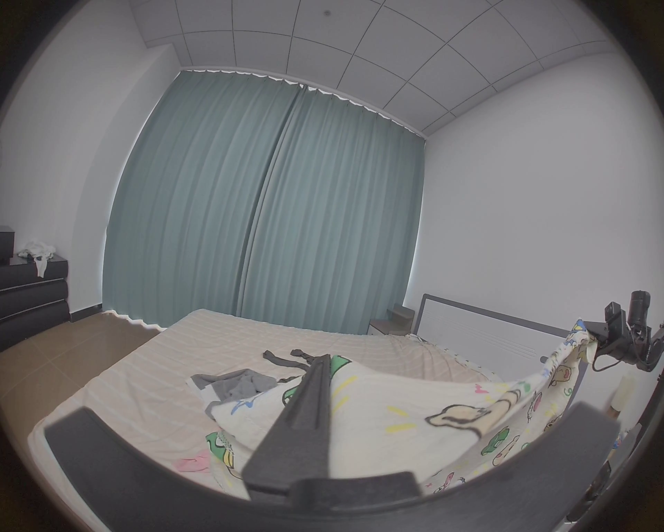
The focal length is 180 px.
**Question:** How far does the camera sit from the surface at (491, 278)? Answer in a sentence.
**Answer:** The depth is 3.3 feet.

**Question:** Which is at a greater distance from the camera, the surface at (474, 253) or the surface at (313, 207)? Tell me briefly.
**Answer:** Farther: the surface at (313, 207)

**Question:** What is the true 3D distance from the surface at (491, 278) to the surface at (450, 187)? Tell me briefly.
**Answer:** Approximately 3.4 feet.

